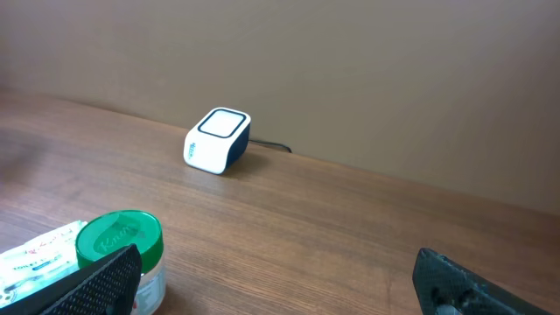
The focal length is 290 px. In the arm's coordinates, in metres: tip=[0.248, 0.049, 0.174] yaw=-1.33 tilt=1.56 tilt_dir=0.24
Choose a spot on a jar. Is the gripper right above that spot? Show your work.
Jar: pixel (123, 227)
Where the gripper would land: below the picture
Error right in the picture ≈ -0.120 m
Error up in the picture ≈ 0.126 m
Picture right, in the arm's axes = (cos(yaw), sin(yaw)) = (cos(-1.33), sin(-1.33)) = (0.238, -0.971)
Picture up, in the arm's axes = (-sin(yaw), cos(yaw)) = (0.971, 0.238)
Move = error right · picture right + error up · picture up = -0.120 · (0.238, -0.971) + 0.126 · (0.971, 0.238) = (0.094, 0.147) m
Goal = tip + move = (0.248, 0.049) + (0.094, 0.147) = (0.342, 0.196) m
Distance to move = √(0.094² + 0.147²) = 0.174 m
Lined up (within 0.02 m)? 0.174 ≥ 0.02, so no
